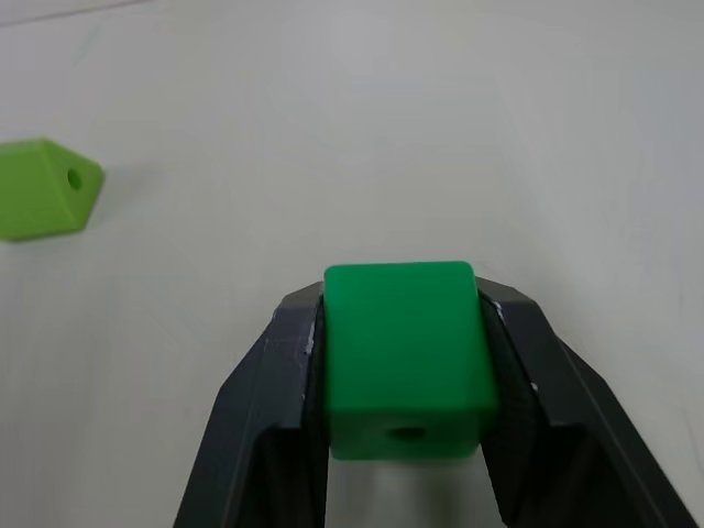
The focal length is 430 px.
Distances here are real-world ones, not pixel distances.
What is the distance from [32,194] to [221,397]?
12.2 cm

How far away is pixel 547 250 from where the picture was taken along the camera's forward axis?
0.113 meters

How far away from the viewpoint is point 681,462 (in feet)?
0.270

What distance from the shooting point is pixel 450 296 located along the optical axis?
0.254 ft

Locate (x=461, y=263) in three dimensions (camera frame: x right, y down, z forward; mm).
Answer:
(21, 1, 82)

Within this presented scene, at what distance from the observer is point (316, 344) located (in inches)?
2.75

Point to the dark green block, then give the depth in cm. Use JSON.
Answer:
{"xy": [405, 351], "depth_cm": 7.2}

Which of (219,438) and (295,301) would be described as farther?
(295,301)

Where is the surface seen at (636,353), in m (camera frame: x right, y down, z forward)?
(0.063, 0.021, 0.095)

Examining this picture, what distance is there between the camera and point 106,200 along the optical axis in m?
0.159

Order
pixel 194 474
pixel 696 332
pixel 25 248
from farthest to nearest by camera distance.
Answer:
pixel 25 248, pixel 696 332, pixel 194 474

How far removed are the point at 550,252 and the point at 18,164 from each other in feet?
0.528

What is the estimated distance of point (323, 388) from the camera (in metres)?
0.070

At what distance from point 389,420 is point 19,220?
0.143m

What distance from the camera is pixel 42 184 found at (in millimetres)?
137

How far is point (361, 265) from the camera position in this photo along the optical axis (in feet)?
0.274

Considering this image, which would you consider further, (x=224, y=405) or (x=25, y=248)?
(x=25, y=248)
